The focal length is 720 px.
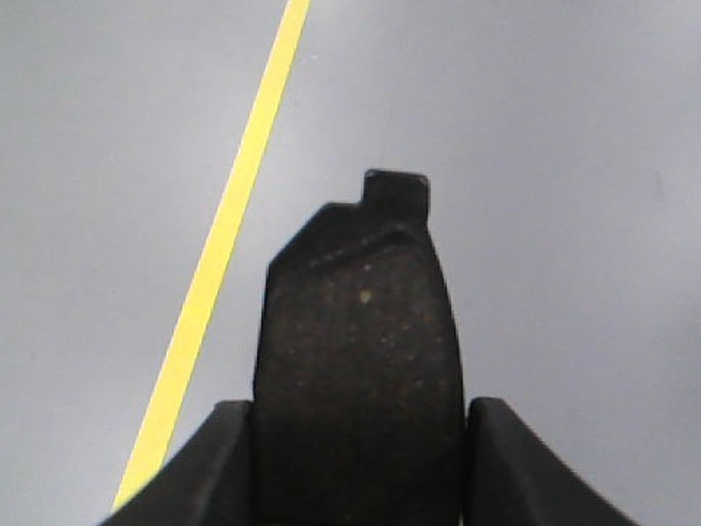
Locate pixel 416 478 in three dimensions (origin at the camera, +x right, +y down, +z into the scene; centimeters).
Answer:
(1.1, 3.5, 11.5)

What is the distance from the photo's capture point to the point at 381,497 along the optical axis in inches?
4.54

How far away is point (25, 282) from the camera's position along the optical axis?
1.232 metres

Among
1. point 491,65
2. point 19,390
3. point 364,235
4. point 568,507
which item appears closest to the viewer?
point 568,507

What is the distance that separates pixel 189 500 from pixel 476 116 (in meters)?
1.681

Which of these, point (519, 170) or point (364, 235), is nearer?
point (364, 235)

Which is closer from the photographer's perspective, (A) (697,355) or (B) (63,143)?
(A) (697,355)

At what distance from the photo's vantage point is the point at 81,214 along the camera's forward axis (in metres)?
1.452

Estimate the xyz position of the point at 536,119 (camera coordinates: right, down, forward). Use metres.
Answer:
(0.460, -0.356, 1.781)

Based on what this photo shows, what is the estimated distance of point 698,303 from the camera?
4.005 feet

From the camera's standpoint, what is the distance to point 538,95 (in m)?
1.863

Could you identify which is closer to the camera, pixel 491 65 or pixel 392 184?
pixel 392 184

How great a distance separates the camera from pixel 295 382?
0.379 feet

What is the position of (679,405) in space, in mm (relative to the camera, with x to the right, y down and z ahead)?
(520, 225, 1133)

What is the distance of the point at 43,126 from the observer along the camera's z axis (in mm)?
1630

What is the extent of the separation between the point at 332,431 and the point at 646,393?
3.750 ft

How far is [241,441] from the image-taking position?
4.15 inches

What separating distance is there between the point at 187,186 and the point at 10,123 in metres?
0.505

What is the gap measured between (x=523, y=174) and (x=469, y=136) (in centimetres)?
15.6

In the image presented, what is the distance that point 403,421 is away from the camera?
115 mm

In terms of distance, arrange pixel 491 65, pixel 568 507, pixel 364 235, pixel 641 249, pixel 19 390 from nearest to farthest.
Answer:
pixel 568 507, pixel 364 235, pixel 19 390, pixel 641 249, pixel 491 65

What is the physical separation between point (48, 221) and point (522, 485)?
4.797ft

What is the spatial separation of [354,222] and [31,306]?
1204 millimetres
